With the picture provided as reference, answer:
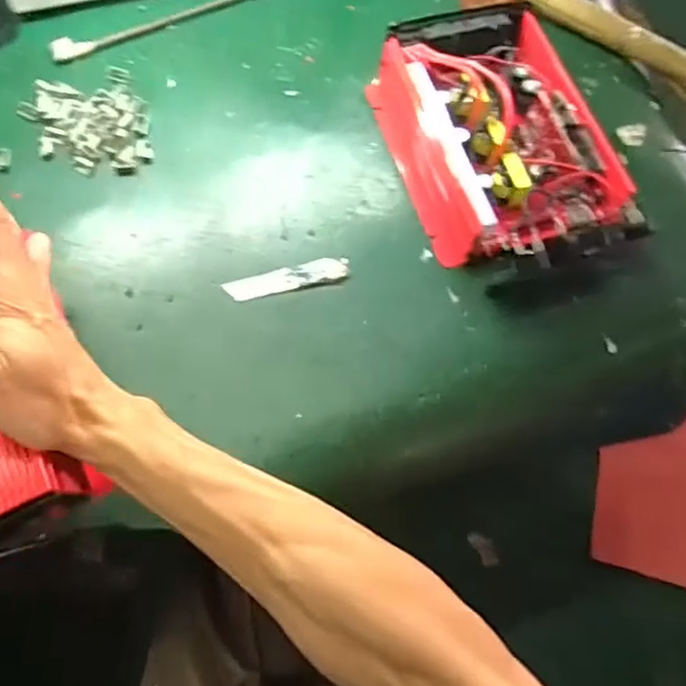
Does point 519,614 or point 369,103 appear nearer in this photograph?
point 369,103

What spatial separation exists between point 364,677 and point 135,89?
1.658 feet

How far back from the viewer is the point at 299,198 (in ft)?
1.819

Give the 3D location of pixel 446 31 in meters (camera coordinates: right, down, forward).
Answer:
(0.091, -0.274, 0.551)

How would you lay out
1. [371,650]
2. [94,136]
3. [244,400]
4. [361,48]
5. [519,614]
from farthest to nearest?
[519,614] > [361,48] > [94,136] > [244,400] > [371,650]

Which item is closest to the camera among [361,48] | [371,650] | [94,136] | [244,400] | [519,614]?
[371,650]

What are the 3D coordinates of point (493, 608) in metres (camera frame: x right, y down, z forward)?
(0.256, 0.454, 1.152)

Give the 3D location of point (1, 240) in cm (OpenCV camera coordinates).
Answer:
(-19.4, -5.8, 35.6)

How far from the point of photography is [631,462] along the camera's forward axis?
1.315 m

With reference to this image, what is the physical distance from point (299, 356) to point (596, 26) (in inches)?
17.91

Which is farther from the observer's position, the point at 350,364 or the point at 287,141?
the point at 287,141

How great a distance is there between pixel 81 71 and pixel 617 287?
1.693 ft

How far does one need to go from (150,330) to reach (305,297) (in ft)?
0.411

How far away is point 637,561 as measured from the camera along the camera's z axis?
1290 millimetres

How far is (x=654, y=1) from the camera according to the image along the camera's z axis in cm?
165.4

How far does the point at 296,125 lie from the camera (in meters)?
0.580

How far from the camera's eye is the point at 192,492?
13.93 inches

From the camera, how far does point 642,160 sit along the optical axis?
58.7 cm

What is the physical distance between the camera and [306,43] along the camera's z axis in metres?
0.616

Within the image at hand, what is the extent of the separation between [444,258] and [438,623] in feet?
0.943

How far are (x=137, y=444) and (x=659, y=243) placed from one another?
18.31 inches

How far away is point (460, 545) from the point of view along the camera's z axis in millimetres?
1190
